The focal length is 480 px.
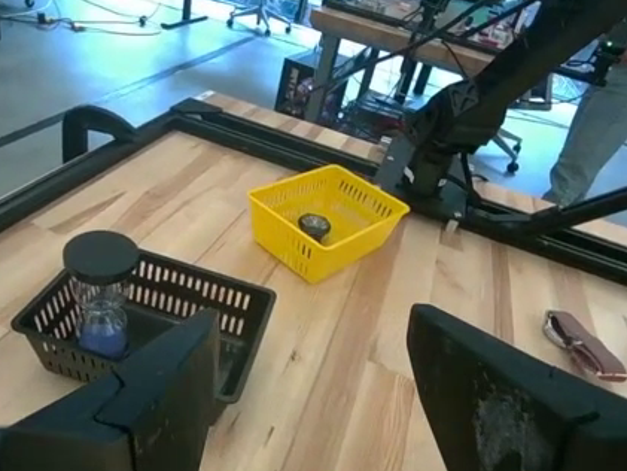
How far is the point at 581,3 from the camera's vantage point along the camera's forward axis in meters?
0.431

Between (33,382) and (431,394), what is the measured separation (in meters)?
0.323

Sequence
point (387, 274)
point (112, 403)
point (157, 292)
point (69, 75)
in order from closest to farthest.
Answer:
point (112, 403), point (157, 292), point (387, 274), point (69, 75)

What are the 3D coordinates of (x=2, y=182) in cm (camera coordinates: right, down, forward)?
(-129.4, -22.0, 190.0)

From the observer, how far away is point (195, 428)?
3.23 inches

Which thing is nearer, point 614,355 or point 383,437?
point 383,437

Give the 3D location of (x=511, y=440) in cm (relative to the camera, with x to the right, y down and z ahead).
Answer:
(2.8, 2.9, 7.0)

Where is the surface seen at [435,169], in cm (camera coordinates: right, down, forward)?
(15.6, -8.5, 63.8)

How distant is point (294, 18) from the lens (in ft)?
15.491

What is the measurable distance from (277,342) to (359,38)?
1651 mm

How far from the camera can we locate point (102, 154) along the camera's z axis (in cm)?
57.0

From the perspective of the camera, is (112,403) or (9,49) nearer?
(112,403)

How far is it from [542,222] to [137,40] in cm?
390.0

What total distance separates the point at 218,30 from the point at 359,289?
4640mm

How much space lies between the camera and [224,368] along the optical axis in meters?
0.370

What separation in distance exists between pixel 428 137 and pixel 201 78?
3111 mm

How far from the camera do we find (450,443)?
8.8cm

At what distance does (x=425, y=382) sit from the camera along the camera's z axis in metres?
0.098

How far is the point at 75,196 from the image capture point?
51.1cm

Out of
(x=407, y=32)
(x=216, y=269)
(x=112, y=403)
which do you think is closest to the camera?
(x=112, y=403)

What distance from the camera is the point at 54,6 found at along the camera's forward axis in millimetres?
3875

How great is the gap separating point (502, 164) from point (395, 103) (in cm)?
78.5
